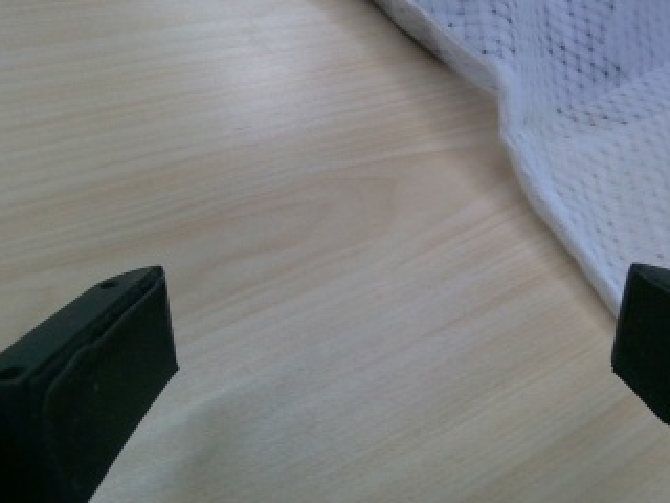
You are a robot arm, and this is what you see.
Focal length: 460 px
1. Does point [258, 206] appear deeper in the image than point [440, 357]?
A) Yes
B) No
A) Yes
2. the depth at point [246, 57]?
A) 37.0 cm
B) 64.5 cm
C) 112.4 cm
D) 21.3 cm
D) 21.3 cm
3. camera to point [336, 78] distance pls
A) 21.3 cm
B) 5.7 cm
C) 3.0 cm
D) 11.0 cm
A) 21.3 cm
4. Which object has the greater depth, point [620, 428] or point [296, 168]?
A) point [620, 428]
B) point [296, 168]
B) point [296, 168]
